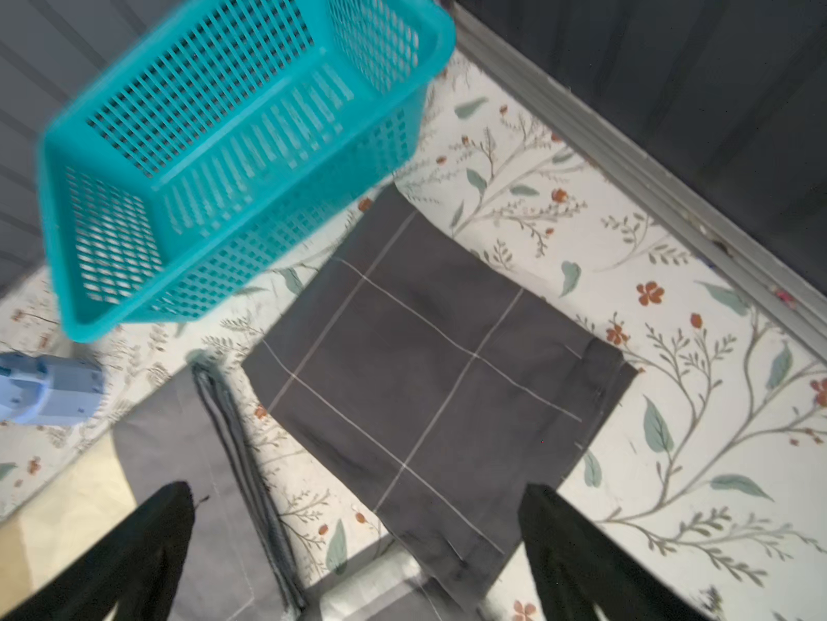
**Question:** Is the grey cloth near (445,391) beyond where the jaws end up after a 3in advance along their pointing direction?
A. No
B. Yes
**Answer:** B

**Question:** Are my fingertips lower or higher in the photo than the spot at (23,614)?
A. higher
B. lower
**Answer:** A

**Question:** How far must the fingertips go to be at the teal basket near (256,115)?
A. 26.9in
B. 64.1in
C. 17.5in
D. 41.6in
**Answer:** C

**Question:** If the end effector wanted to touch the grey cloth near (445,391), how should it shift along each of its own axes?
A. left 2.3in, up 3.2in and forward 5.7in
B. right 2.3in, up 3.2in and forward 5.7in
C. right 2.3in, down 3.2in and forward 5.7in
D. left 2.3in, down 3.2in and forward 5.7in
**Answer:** C

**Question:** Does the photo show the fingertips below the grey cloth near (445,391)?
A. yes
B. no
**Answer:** A

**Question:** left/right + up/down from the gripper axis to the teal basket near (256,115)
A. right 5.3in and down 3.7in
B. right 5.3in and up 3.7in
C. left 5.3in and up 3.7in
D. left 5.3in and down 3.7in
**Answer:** C

